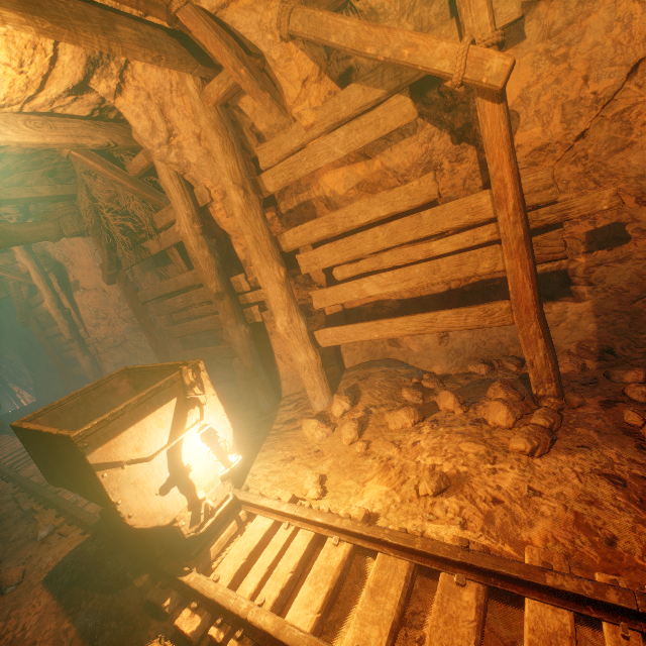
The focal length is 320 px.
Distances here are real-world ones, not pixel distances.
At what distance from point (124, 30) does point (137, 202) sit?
8.70 feet

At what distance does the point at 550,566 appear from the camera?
173 cm

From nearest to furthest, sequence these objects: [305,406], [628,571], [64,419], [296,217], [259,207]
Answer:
[628,571] < [64,419] < [259,207] < [296,217] < [305,406]

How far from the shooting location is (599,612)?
1519mm

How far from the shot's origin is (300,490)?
10.5 feet

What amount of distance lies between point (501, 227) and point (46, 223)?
22.2ft

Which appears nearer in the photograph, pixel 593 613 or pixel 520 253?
pixel 593 613

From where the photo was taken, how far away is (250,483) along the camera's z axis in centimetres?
343

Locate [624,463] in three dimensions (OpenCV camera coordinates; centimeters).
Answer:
(203, 95, 218)

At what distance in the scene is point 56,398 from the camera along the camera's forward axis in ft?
39.7

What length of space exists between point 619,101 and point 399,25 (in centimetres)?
180

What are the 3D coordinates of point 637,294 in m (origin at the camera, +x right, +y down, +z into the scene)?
(2.81, -0.26, 2.89)

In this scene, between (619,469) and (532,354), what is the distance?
98 cm

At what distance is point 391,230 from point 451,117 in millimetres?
1139

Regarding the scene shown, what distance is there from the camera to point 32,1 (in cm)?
214

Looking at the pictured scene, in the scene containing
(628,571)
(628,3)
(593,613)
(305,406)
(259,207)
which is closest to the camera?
(593,613)

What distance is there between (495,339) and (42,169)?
7081 mm

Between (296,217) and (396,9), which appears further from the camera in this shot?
(296,217)

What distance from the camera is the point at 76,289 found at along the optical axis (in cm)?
841

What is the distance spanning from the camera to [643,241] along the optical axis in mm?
2762

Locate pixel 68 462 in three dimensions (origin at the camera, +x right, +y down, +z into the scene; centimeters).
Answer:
(-181, 99, 229)

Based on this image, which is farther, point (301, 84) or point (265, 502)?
point (301, 84)

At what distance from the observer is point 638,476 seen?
2.09 m
